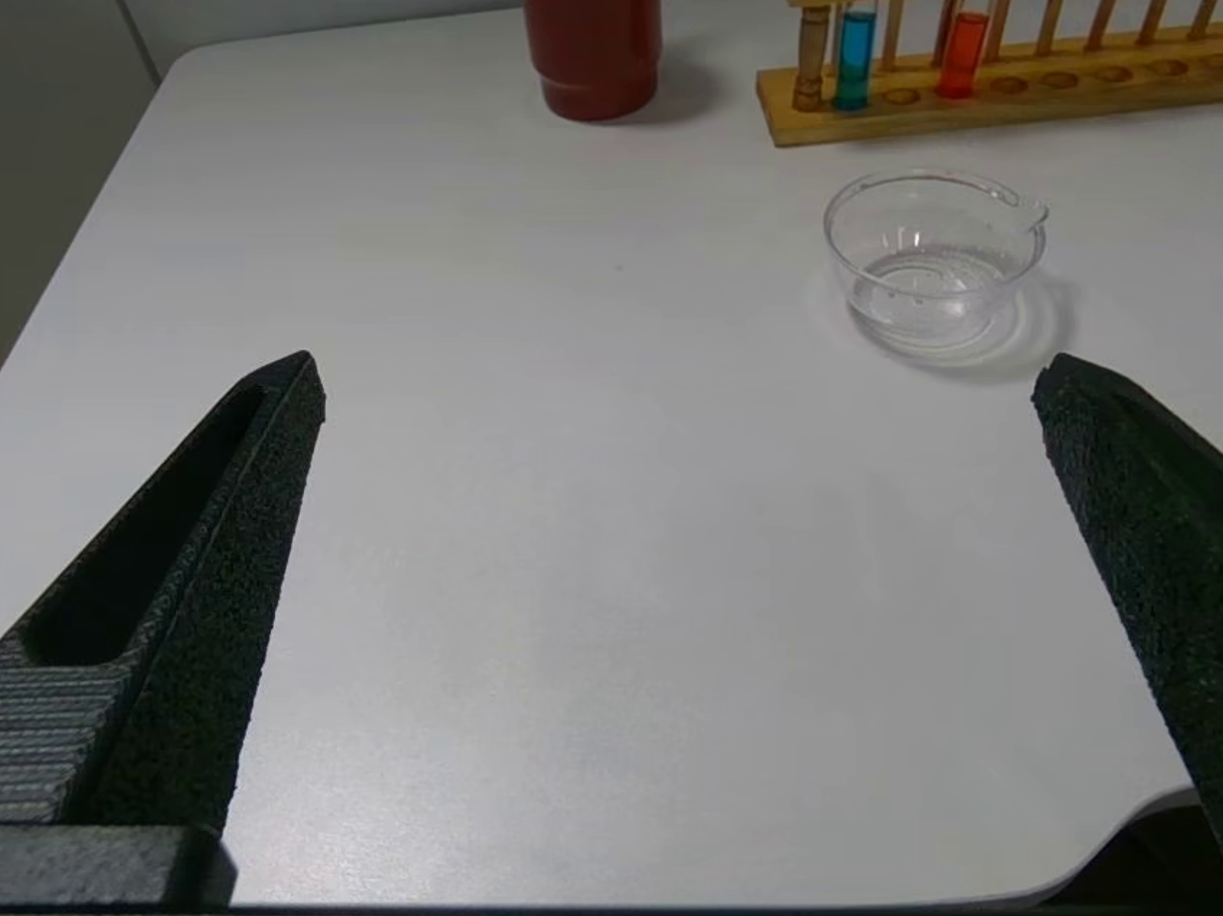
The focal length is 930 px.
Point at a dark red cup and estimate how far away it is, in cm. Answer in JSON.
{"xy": [591, 7], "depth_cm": 48.5}
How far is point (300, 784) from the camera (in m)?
0.29
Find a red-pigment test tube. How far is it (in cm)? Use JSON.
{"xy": [968, 25], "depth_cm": 47.4}
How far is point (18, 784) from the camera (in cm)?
6.5
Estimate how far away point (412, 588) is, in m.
0.33
